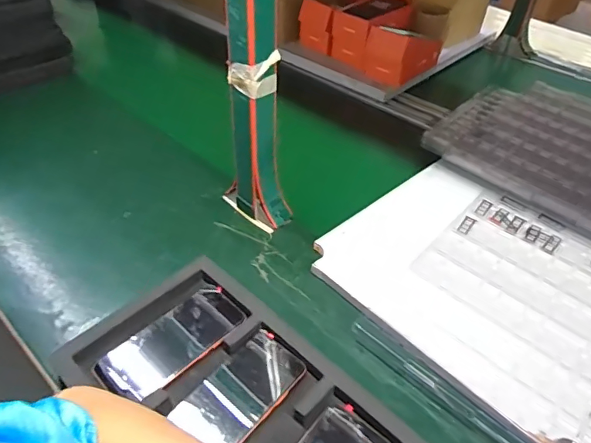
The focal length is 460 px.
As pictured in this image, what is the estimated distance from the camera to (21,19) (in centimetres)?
103.9

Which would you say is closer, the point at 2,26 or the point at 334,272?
the point at 334,272

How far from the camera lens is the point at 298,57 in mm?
1216

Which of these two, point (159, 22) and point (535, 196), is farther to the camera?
point (159, 22)

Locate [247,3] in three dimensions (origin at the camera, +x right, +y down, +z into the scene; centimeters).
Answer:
(-5.4, -24.2, 51.6)

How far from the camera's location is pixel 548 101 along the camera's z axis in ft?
3.089

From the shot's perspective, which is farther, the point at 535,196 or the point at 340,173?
the point at 340,173

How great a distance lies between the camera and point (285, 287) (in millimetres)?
648

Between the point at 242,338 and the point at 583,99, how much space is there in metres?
0.856

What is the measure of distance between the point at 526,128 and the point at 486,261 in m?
0.360

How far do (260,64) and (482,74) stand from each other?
99.2 cm

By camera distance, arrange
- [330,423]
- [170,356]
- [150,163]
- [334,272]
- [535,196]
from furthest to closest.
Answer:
[150,163] > [535,196] > [334,272] > [170,356] > [330,423]

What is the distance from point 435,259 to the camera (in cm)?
66.0

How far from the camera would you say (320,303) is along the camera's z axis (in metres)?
0.637

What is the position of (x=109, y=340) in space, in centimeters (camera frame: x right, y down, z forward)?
(-22.3, 14.3, 55.7)

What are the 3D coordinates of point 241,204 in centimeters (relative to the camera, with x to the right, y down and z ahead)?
(-8.7, -2.7, 75.0)

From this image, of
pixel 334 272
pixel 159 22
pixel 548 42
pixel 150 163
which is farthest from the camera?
pixel 159 22

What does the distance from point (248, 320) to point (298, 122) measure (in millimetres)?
719

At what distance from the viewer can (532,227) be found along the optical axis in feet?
2.348

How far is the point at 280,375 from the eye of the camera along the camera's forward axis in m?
0.524

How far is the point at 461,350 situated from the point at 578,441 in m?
0.145

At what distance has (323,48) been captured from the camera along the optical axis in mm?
1152

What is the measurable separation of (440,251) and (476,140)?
27.6 cm
